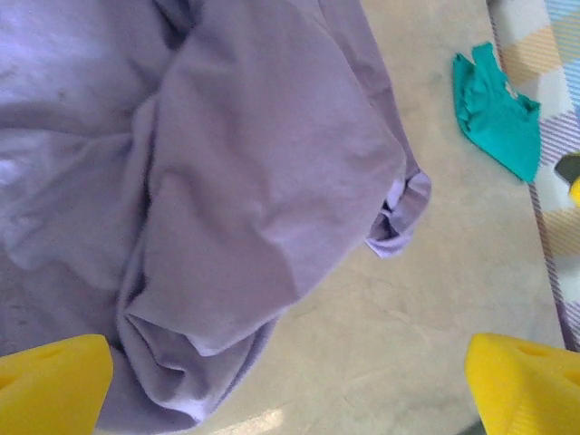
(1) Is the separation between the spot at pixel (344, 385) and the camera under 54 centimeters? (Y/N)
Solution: Y.
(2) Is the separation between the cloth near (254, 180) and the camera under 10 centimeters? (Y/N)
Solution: N.
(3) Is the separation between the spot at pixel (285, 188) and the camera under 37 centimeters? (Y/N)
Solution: Y.
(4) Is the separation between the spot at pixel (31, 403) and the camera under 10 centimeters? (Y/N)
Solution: Y.
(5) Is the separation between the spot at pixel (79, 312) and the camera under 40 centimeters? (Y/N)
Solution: Y.
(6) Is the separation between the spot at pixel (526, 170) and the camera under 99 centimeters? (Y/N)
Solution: Y.
